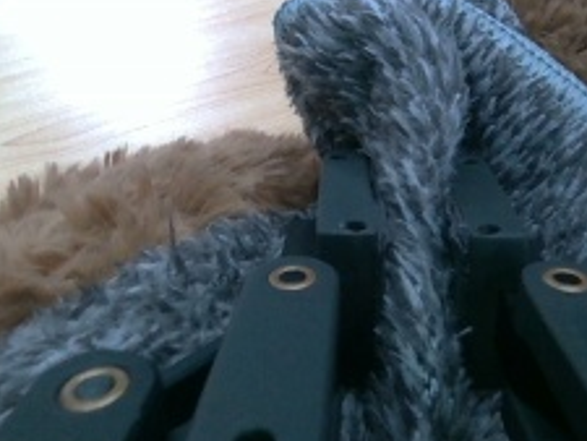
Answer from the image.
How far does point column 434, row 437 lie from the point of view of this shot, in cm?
approximately 7.9 cm
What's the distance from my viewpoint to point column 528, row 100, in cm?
approximately 10.3 cm
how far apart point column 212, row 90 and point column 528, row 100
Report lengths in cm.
approximately 20.8 cm
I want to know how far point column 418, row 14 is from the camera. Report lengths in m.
approximately 0.106 m
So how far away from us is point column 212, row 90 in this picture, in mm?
approximately 289 mm
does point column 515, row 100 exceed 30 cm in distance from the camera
no
